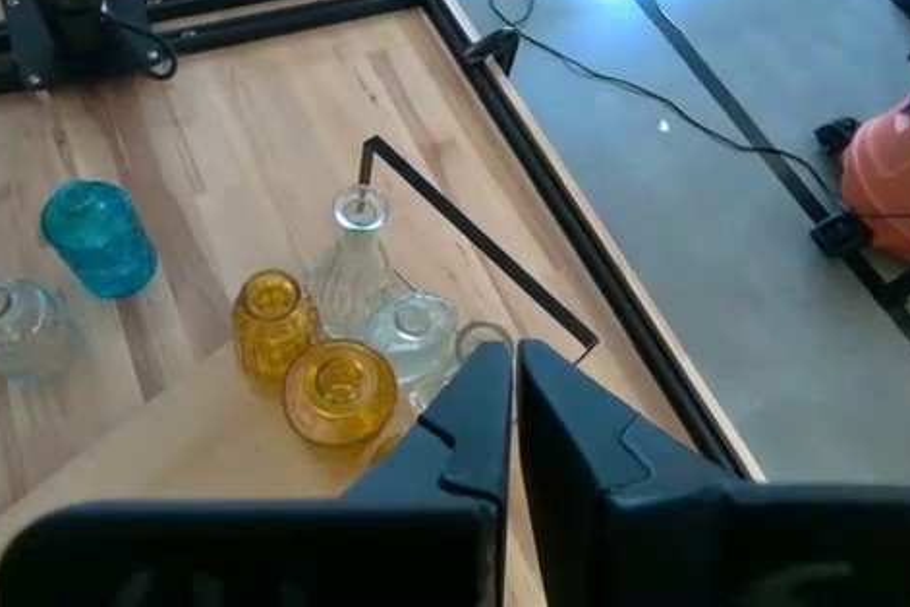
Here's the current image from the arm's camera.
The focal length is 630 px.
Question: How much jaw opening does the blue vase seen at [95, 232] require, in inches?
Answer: About 2.4 inches.

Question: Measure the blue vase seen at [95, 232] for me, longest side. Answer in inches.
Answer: My estimate is 4.0 inches.

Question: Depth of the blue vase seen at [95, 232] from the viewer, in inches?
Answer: About 18.0 inches from the camera.

